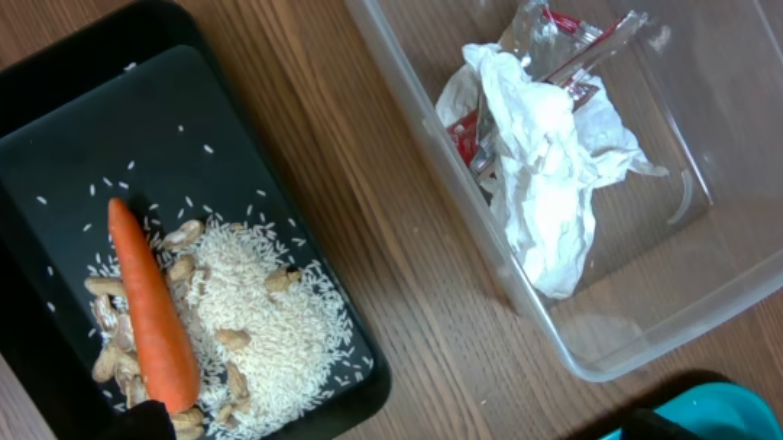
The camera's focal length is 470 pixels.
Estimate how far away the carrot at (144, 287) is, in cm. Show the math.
True size ≈ 13.5 cm
Endpoints: (117, 198), (182, 410)
Size in pixels = √((182 - 117)² + (410 - 198)²) = 222 px
Distance = focal length × true size / size in pixels = 470 × 13.5 / 222 = 28.6 cm
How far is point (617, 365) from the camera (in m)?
0.229
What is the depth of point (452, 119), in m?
0.298
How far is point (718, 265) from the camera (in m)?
0.332
